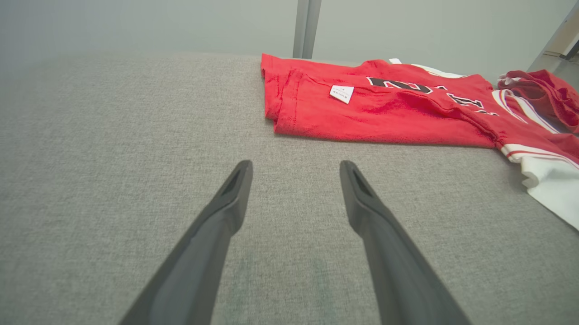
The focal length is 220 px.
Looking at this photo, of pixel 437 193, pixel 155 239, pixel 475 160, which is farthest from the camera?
pixel 475 160

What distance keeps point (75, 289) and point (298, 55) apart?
2.468ft

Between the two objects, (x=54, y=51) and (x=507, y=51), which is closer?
(x=54, y=51)

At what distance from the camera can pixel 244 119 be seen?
23.6cm

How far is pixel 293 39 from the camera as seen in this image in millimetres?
697

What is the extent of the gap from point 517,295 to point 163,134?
1.042 ft

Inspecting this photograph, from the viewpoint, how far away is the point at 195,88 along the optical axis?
27.6 centimetres

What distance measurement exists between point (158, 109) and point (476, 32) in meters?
1.047

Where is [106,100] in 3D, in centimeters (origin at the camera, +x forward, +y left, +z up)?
(24.0, 20.3, 6.1)

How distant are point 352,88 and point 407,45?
26.35 inches

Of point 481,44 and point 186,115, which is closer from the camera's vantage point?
point 186,115

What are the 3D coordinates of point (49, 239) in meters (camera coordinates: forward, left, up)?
(0.136, 0.157, -0.056)

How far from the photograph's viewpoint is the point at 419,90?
0.285 metres

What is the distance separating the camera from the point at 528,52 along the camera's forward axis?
2.746 feet

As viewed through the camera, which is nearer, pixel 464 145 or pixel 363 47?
pixel 464 145

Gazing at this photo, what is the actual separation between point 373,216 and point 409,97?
243mm

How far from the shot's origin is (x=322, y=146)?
219 mm

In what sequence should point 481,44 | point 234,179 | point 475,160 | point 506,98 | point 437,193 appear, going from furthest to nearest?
point 481,44 → point 506,98 → point 475,160 → point 437,193 → point 234,179

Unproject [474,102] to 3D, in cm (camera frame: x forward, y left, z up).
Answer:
(29.4, -25.4, 7.2)

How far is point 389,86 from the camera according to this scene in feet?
0.952

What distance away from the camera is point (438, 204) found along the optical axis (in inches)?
7.35

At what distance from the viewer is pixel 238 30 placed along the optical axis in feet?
2.153

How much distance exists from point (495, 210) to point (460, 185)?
0.035 meters
